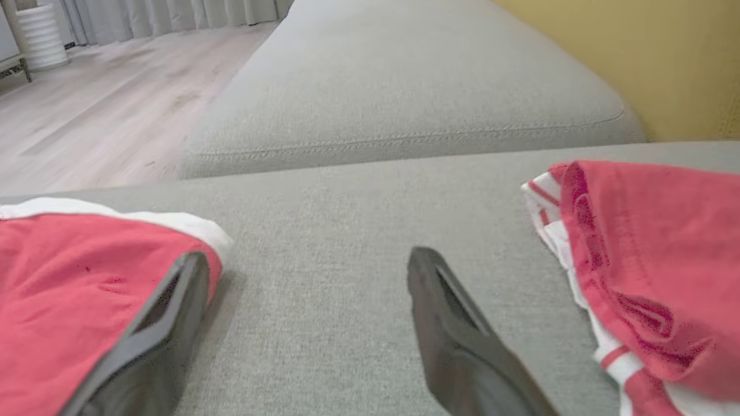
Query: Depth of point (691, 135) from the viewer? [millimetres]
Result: Approximately 557 mm.
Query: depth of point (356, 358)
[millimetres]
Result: Somewhere near 209 mm.
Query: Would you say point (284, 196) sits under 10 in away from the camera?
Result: Nope.
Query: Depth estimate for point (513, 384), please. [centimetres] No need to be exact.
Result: Roughly 7 cm from the viewpoint.
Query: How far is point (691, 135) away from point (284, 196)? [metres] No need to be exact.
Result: 0.45 m or so.
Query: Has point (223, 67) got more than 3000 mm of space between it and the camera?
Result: Nope.
